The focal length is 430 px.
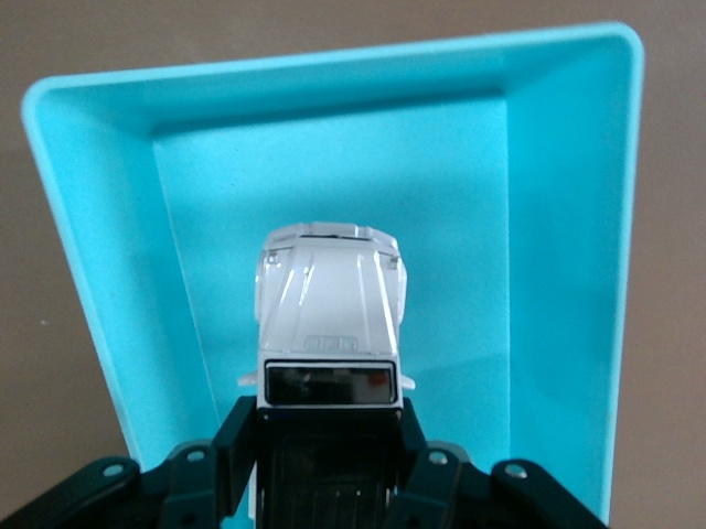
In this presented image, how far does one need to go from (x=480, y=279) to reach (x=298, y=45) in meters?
0.190

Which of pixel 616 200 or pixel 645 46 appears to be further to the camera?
pixel 645 46

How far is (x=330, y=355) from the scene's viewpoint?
0.436ft

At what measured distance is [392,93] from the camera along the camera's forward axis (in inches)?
9.48

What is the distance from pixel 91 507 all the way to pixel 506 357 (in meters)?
0.282

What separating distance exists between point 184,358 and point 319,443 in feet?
0.533

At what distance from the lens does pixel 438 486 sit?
0.102 m

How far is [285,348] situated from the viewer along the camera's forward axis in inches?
5.19

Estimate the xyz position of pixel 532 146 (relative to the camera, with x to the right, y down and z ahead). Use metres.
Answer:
(0.104, -0.071, 0.251)

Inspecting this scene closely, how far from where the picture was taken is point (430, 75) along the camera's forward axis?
20.8cm

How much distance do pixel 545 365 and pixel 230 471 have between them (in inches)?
8.57

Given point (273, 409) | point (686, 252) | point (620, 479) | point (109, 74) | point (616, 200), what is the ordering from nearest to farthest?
point (273, 409) → point (109, 74) → point (616, 200) → point (686, 252) → point (620, 479)

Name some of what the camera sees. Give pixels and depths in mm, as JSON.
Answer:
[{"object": "jeep", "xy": [328, 319], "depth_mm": 134}, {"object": "bin", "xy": [99, 254], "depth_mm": 181}]

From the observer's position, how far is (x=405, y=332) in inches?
11.88

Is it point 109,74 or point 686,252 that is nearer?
point 109,74

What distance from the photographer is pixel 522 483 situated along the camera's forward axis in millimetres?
102

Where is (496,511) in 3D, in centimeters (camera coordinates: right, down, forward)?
(3.4, 5.9, 10.1)

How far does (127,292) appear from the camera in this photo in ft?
0.655
